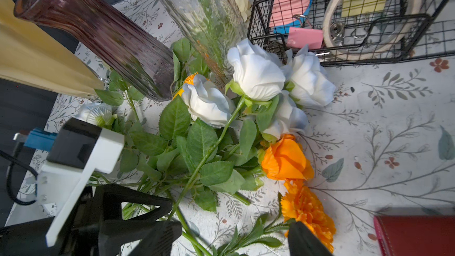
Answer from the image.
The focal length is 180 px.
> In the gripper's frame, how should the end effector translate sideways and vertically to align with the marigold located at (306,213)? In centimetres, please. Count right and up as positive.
7.4, -6.1
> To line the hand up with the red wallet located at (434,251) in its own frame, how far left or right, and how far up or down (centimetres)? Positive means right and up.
18.0, -7.3
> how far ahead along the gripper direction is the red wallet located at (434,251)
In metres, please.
0.035
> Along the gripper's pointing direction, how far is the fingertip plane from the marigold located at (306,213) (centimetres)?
6.2
